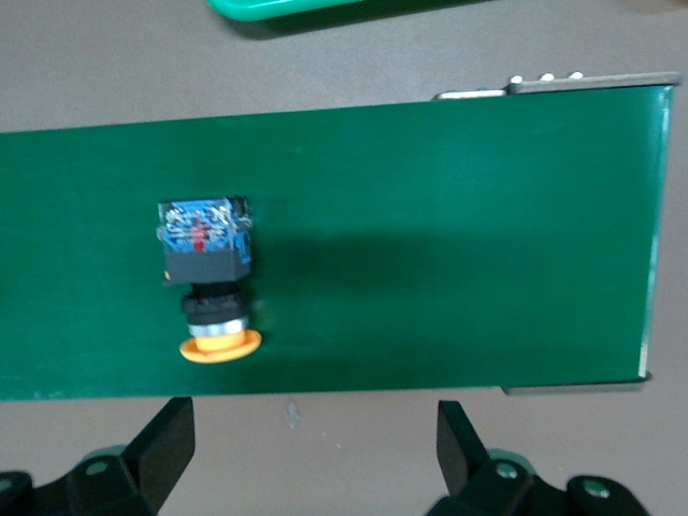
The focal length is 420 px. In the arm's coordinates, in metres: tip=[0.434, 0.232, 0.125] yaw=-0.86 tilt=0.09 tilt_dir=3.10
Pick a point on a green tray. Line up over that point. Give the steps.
Green tray: at (445, 242)
Spot straight below the gripper: (331, 353)
Offset right in the picture ≈ 0.057 m
Offset up in the picture ≈ 0.059 m
Picture right, in the arm's axes = (cos(yaw), sin(yaw)) = (cos(-0.86), sin(-0.86)) = (0.652, -0.758)
Picture up, in the arm's axes = (-sin(yaw), cos(yaw)) = (0.758, 0.652)
Move = offset right · picture right + offset up · picture up = 0.057 · (0.652, -0.758) + 0.059 · (0.758, 0.652) = (0.082, -0.005) m
New position = tip + move = (0.434, 0.232) + (0.082, -0.005) = (0.516, 0.227) m
Length of the move = √(0.082² + (-0.005)²) = 0.082 m
Already lined up (within 0.02 m)? 0.082 ≥ 0.02, so no
